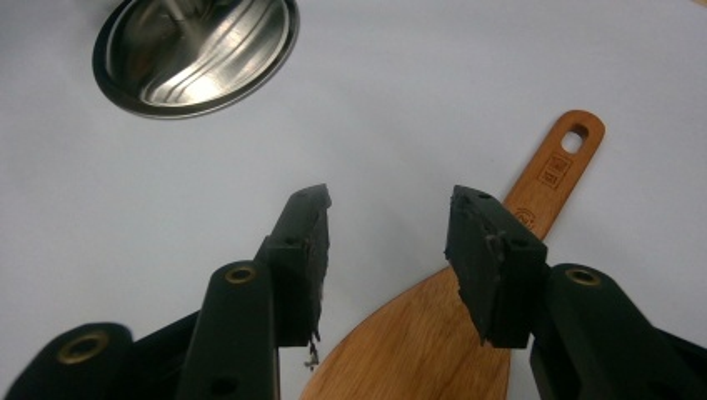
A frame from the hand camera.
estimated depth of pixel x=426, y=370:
6.2 inches
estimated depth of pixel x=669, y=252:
6.8 inches
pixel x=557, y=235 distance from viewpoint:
7.1 inches
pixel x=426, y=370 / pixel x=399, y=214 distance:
3.0 inches
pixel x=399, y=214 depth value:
7.6 inches
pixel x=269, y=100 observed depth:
9.1 inches
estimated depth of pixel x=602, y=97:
8.3 inches
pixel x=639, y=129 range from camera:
7.9 inches
